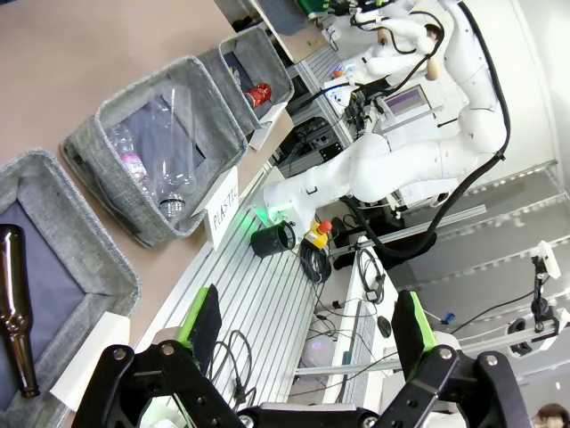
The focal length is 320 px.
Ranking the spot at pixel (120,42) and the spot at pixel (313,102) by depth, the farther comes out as the spot at pixel (313,102).
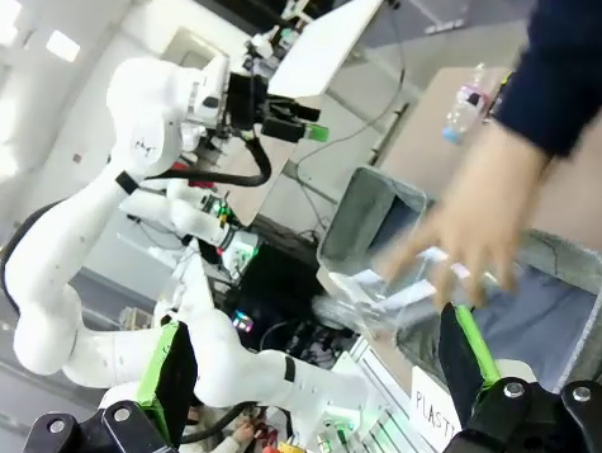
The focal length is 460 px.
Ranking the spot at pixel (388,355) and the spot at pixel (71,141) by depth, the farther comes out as the spot at pixel (71,141).
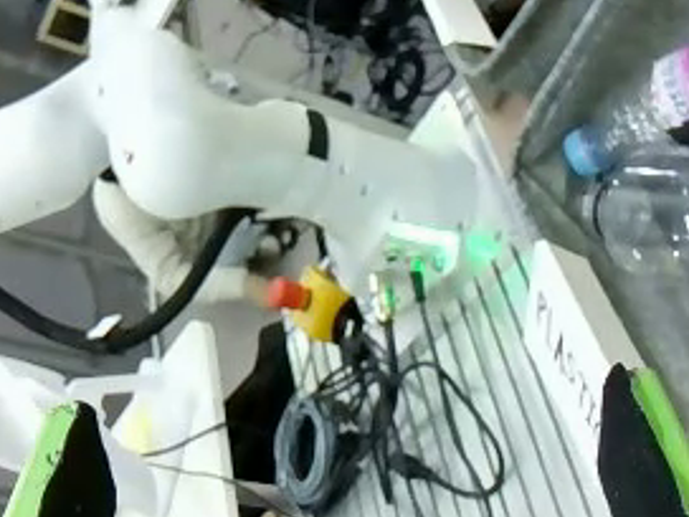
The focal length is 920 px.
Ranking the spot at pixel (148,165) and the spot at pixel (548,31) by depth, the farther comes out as the spot at pixel (148,165).
